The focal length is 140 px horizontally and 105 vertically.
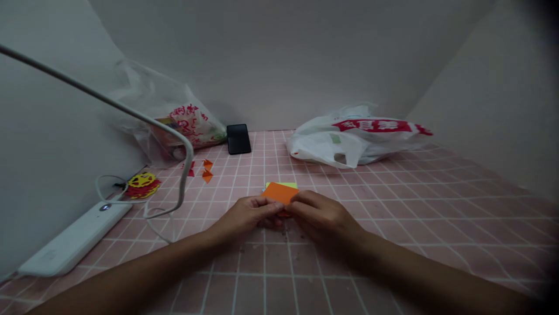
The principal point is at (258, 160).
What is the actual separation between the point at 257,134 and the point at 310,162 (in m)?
0.286

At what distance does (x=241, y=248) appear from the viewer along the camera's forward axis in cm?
23.0

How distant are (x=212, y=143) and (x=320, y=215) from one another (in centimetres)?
44.5

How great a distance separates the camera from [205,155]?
1.578ft

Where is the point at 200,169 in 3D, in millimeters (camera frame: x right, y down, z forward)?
(-177, 36, 415)

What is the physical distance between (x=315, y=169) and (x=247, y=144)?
24.7 centimetres

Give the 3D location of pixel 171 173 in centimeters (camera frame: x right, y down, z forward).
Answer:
(-26.5, 5.5, 41.6)

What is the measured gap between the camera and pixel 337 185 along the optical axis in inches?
12.66

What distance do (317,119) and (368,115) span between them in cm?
19.3

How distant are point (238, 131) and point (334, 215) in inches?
17.56

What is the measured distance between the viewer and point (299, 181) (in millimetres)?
342

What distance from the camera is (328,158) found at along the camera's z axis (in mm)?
300

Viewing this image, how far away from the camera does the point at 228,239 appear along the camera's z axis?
0.184 metres

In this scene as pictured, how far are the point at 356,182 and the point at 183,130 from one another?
48.7cm

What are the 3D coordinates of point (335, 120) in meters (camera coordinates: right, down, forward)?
(0.240, -0.166, 0.426)

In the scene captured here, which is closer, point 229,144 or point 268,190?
point 268,190

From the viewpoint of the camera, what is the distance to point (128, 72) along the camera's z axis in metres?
0.345

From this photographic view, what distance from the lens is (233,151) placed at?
46.6 centimetres

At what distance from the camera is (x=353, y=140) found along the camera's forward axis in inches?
12.31
